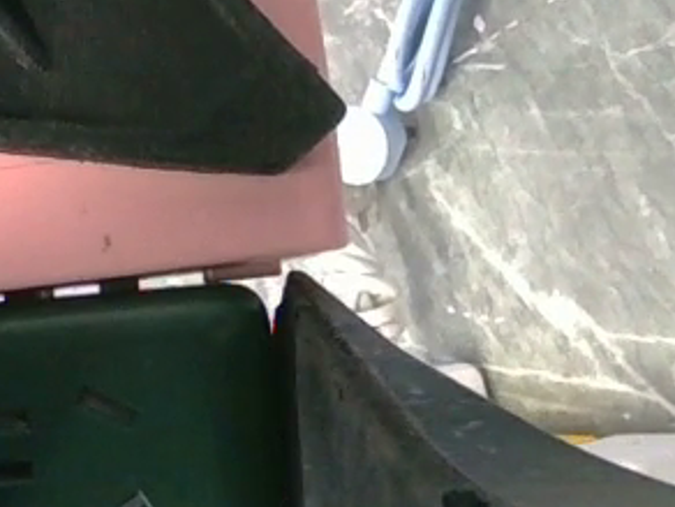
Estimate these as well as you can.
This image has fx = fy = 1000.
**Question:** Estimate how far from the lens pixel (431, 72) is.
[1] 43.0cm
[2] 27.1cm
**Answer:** [1] 43.0cm

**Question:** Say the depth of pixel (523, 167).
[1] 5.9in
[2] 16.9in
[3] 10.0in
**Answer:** [2] 16.9in

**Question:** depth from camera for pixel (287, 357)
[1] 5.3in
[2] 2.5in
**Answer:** [1] 5.3in

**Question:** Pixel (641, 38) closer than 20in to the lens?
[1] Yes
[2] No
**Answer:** [1] Yes

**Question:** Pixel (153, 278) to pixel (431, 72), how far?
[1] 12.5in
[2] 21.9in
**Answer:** [1] 12.5in

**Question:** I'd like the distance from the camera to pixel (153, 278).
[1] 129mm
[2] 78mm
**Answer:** [1] 129mm

